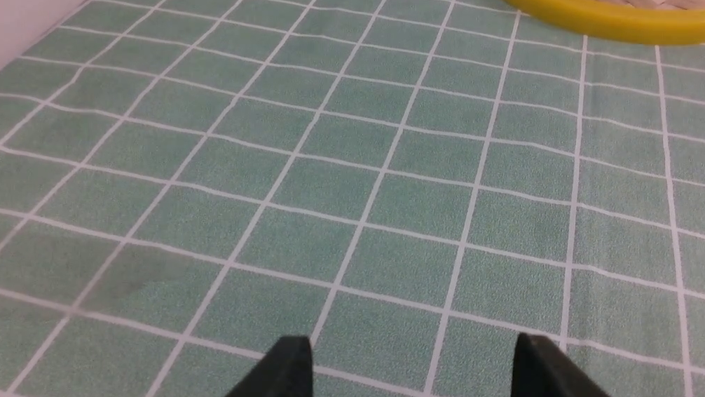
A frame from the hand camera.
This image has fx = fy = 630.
Please compare the point at column 682, row 283 and the point at column 137, row 91 and say which is nearer to the camera.
The point at column 682, row 283.

How far do you reckon the point at column 350, row 360 is from the point at column 312, row 66 (inches)? Roughly is fine. Write numbers in words.
Nine inches.

Find the distance between the point at column 350, row 360 and the camera. (Unit: inches) Roughly is fine. Write numbers in words.
Ten inches.

What distance is the point at column 312, row 66 from the camera at (inches)? Roughly is fine. Write numbers in words.
Sixteen inches.

